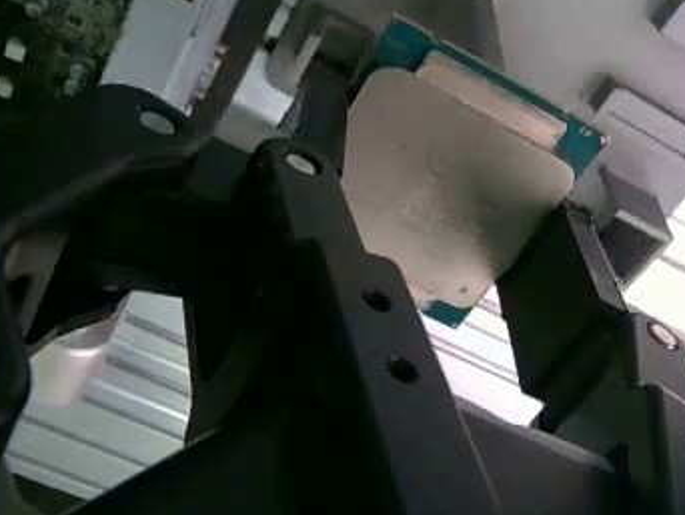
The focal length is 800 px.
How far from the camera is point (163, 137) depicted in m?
0.103

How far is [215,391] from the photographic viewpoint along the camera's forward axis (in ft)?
0.328

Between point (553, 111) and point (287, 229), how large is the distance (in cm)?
6.4

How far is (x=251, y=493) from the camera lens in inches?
2.75

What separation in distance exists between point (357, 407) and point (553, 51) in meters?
0.322

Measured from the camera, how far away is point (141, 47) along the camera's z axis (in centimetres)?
20.4

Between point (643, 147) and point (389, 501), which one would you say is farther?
point (643, 147)

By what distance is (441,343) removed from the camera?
475 mm

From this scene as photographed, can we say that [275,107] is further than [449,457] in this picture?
Yes

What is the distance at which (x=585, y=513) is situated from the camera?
0.272 feet

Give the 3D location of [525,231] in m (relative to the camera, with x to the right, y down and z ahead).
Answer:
(0.034, -0.005, 0.147)

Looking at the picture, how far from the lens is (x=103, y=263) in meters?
0.102

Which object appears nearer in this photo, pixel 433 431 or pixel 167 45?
pixel 433 431

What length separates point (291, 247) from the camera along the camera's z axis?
0.301 feet

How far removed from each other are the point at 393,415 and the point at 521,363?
0.071 meters

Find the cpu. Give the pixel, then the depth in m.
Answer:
(451, 187), 0.142 m

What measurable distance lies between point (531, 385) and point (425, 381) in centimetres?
5.9

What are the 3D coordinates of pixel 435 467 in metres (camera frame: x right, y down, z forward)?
(0.008, 0.018, 0.068)
